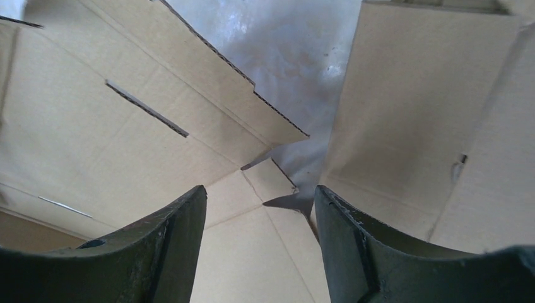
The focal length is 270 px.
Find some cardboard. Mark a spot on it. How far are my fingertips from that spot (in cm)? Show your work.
Where the fingertips would meet: pixel (260, 191), depth ≈ 14.9 cm
Cardboard: pixel (429, 52), depth ≈ 11.4 cm
Forward = object depth − fingertip depth = 11.4 − 14.9 = -3.5 cm
Right of the fingertips ≈ 7.3 cm
Down from the fingertips ≈ -6.3 cm
Distance = √(forward² + right² + down²) = √((-3.5)² + 7.3² + (-6.3)²) = 10.3 cm
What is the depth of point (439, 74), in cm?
11.5
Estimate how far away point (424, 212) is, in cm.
13.5
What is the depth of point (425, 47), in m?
0.12
